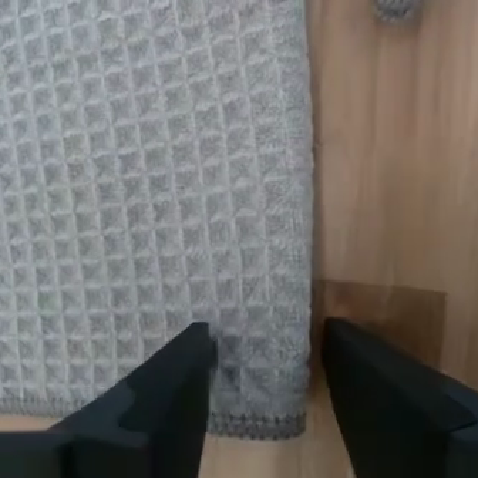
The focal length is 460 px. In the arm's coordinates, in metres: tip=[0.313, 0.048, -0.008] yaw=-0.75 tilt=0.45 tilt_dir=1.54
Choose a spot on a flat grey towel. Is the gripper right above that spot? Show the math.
Flat grey towel: pixel (33, 185)
Spot straight below the gripper: (264, 341)
Gap right in the image ≈ -0.059 m
Gap up in the image ≈ 0.039 m
Image right, in the arm's axes = (cos(yaw), sin(yaw)) = (cos(-0.75), sin(-0.75)) = (0.732, -0.682)
Image up, in the arm's axes = (-sin(yaw), cos(yaw)) = (0.682, 0.732)
Move = gap right × image right + gap up × image up = -0.059 × (0.732, -0.682) + 0.039 × (0.682, 0.732) = (-0.017, 0.069) m
Target = tip + move = (0.313, 0.048) + (-0.017, 0.069) = (0.296, 0.117) m
Distance to move = √((-0.017)² + 0.069²) = 0.071 m
Lined up (within 0.02 m)? 0.071 ≥ 0.02, so no
